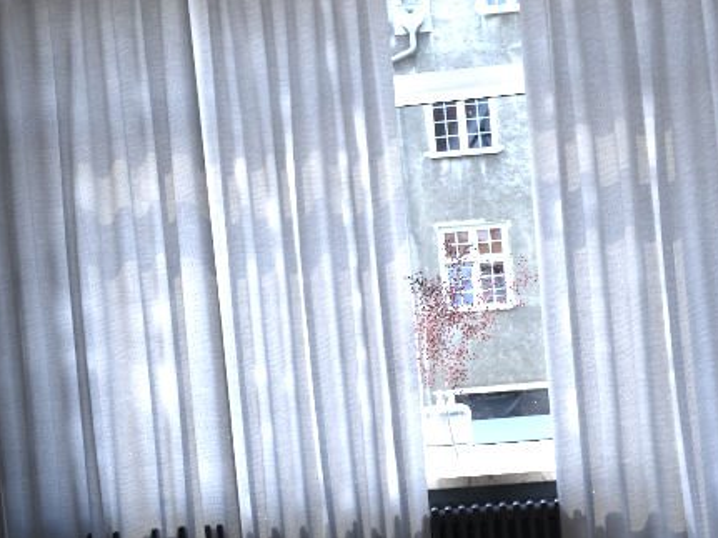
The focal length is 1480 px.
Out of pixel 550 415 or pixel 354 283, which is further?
pixel 550 415

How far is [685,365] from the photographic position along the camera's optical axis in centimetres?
481

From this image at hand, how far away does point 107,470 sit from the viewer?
5101mm

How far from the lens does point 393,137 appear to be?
16.4 feet

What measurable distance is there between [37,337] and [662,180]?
2.19m

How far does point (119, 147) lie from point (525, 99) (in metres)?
1.40

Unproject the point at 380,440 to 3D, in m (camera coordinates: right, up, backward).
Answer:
(0.07, -0.57, -4.91)

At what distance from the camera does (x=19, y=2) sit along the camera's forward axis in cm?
510

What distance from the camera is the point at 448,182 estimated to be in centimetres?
534

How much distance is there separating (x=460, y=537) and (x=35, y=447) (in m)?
1.51

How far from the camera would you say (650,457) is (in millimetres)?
4874

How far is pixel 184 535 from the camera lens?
506 cm

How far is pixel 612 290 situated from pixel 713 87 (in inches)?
28.9

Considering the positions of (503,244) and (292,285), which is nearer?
(292,285)

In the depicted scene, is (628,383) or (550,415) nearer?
(628,383)

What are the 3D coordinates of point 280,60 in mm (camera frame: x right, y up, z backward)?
(-264, 698, -5019)

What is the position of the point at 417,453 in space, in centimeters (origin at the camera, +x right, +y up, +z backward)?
(20, -62, -496)

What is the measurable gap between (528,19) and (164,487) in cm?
200

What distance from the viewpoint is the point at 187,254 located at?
16.7 feet

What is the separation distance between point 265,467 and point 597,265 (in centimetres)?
131

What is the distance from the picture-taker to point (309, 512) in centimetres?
496
